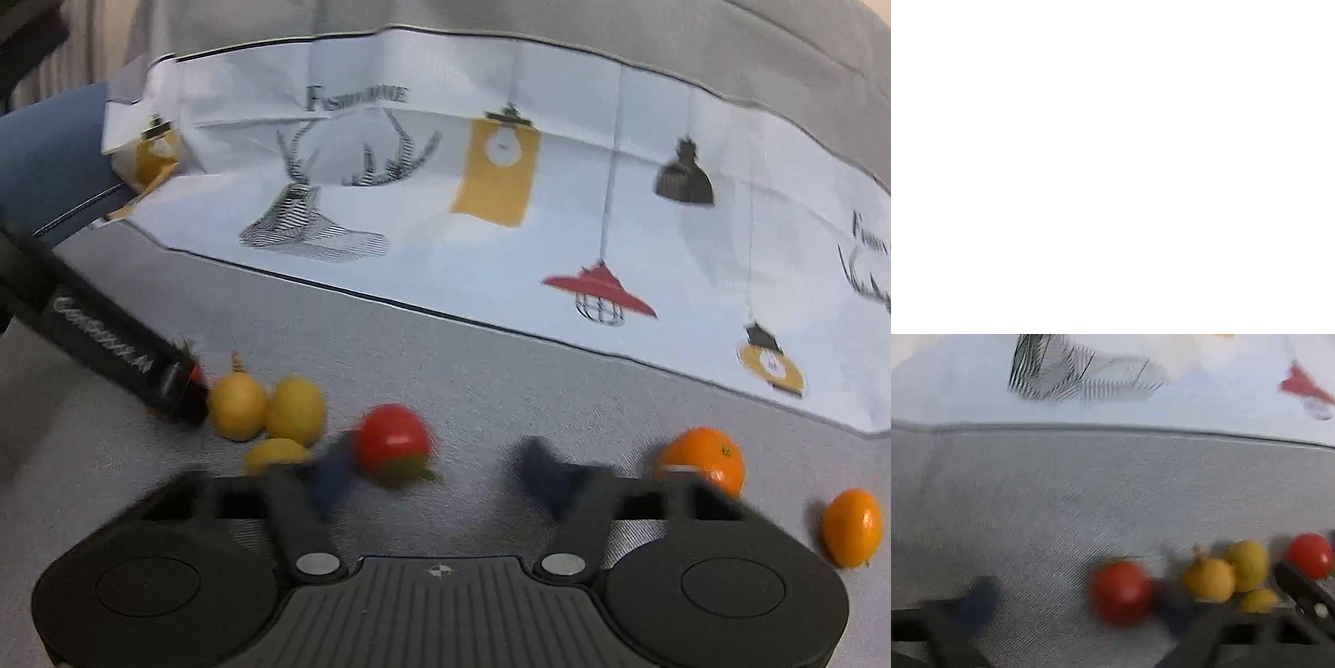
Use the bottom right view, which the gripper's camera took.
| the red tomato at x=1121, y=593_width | 3.2cm |
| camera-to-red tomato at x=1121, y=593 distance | 14.3cm |
